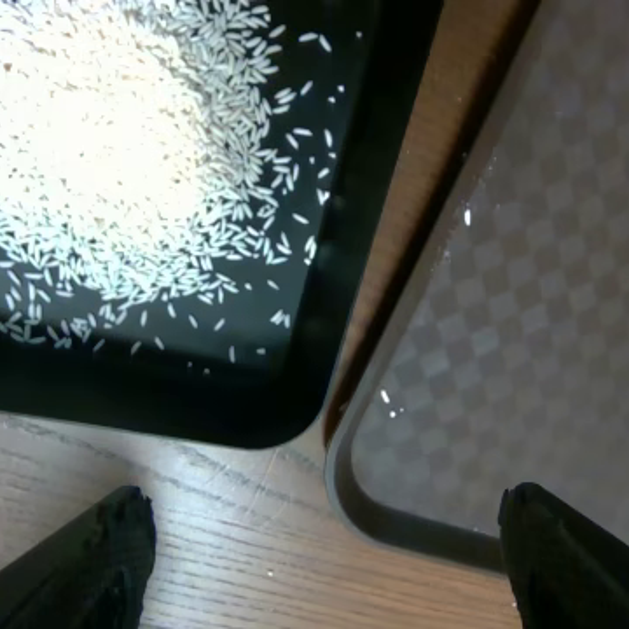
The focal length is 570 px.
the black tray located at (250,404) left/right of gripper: Left.
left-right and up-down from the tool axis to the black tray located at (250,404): Left 1.1 inches, then down 2.5 inches.
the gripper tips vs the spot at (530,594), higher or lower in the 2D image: Higher.
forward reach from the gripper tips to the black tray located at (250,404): 4.9 inches.
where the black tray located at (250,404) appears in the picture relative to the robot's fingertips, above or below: Above.
